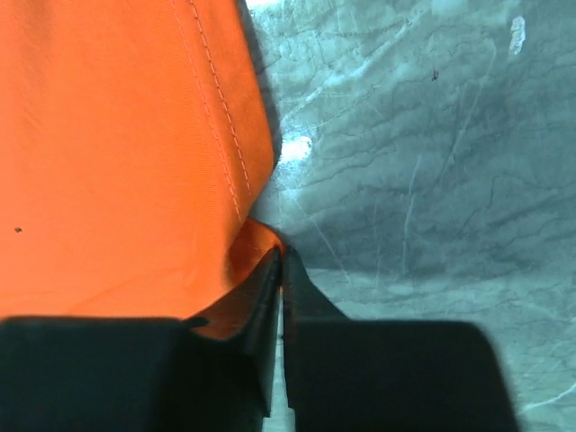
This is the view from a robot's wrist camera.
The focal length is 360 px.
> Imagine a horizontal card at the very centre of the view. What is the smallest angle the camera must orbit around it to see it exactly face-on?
36 degrees.
